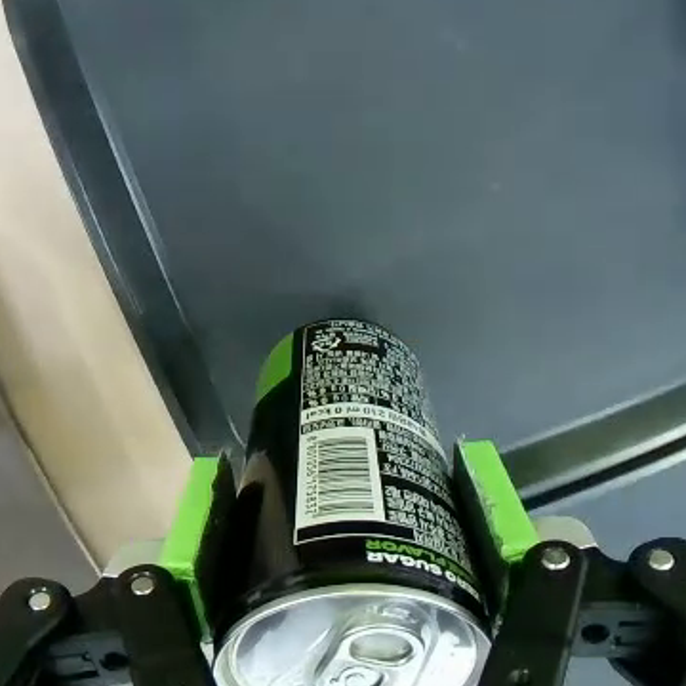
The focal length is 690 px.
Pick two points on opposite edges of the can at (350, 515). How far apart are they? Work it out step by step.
True size ≈ 4.1 cm
Opposite edges: (231, 521), (454, 510)
Size in the image = √((454 − 231)² + (521 − 510)²) = 223 px
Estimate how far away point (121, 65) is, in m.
0.194
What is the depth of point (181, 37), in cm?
19.2
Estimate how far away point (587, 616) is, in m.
0.091
